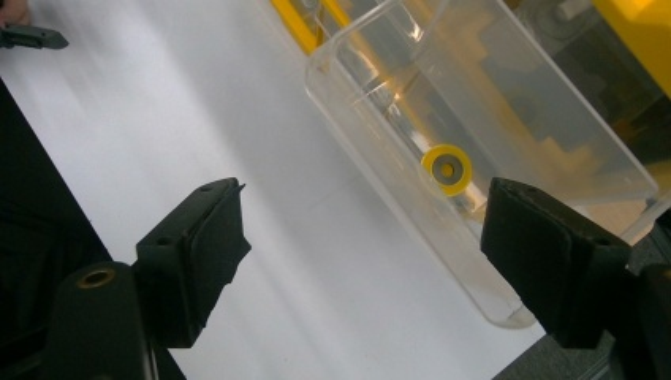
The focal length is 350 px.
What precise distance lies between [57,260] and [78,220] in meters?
0.052

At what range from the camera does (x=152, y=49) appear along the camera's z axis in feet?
1.350

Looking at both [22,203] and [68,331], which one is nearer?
[68,331]

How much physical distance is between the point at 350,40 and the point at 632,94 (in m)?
0.191

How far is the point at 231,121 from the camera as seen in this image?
1.344 ft

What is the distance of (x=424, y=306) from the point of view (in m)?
0.402

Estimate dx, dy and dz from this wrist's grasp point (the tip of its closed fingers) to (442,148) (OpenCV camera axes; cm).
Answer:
(5.2, -3.0, 8.1)

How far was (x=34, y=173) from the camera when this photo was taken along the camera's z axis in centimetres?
43.1

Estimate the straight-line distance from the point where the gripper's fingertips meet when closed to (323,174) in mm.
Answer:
302

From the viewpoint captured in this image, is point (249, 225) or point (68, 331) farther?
point (249, 225)

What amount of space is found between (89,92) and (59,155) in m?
0.080

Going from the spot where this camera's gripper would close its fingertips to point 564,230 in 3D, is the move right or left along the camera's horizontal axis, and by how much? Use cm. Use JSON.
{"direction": "right", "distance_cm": 3.9}

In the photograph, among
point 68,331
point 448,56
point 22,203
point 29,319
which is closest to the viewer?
point 68,331

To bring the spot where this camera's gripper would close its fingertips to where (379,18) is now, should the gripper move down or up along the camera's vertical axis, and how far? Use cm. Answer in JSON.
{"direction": "up", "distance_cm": 7.3}

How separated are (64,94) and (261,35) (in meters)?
0.238

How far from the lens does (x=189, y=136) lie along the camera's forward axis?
1.317 feet

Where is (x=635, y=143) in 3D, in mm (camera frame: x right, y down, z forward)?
(170, -26, 193)

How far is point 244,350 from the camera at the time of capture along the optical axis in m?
0.375

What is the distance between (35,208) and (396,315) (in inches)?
18.25

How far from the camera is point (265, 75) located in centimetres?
42.2

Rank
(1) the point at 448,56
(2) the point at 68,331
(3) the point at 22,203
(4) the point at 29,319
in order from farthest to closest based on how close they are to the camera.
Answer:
(3) the point at 22,203 → (4) the point at 29,319 → (1) the point at 448,56 → (2) the point at 68,331

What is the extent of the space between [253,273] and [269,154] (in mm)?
138

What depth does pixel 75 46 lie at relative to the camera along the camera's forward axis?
0.402 metres

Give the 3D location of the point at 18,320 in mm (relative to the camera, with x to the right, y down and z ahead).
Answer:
(-354, 146, 383)

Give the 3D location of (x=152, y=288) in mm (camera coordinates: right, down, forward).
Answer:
(-36, 19, 67)

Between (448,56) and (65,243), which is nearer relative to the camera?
(448,56)

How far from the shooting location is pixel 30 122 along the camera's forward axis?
385mm
